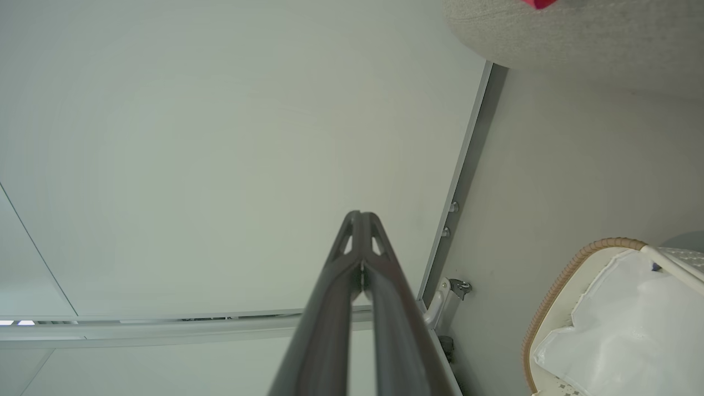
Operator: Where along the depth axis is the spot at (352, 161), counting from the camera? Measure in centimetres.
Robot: ~68.1 cm
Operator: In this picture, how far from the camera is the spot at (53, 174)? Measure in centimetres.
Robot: ~58.2 cm
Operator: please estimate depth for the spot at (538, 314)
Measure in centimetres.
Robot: ~36.1 cm
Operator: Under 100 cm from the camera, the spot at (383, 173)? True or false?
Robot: true
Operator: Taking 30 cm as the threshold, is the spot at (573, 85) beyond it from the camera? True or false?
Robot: true
